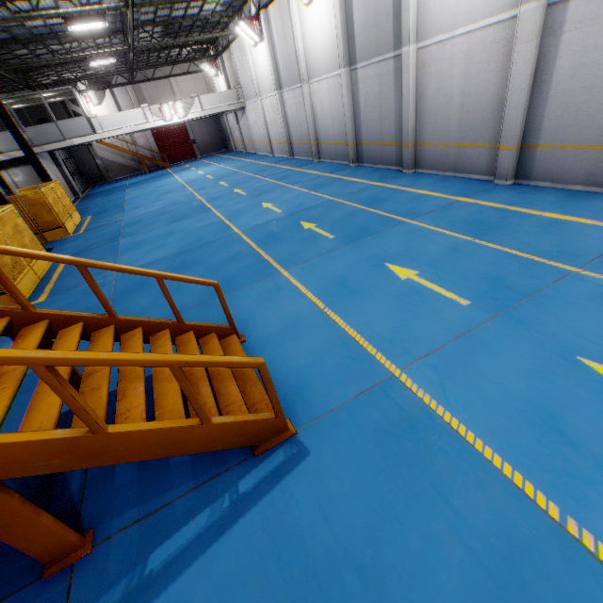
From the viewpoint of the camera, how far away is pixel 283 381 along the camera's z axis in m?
4.39

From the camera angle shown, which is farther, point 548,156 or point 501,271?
point 548,156

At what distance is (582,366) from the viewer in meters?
3.66

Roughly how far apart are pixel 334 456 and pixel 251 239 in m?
7.45

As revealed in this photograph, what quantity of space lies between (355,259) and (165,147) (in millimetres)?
36875

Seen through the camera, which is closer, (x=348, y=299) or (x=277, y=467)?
(x=277, y=467)

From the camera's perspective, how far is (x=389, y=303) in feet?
17.8

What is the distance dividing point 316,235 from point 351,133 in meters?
8.93

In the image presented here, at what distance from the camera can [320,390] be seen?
412 centimetres

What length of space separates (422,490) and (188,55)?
130 ft

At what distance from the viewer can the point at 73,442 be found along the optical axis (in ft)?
8.16

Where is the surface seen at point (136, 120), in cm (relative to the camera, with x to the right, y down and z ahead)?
(-1284, -1408, 2341)

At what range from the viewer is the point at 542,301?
4.73 metres

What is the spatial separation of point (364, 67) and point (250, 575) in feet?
52.9

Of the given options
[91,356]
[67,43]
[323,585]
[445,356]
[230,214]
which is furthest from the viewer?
[67,43]

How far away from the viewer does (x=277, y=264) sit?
7676mm

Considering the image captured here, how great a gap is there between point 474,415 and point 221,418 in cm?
280

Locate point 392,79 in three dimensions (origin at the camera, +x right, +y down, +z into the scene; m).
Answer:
(3.52, -8.59, 11.67)

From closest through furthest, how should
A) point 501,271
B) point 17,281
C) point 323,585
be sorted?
point 323,585, point 501,271, point 17,281

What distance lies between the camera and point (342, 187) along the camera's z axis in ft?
41.6

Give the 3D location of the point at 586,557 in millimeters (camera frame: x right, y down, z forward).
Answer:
(2192, 1967, 2318)

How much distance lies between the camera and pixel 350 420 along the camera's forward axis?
3.66 m
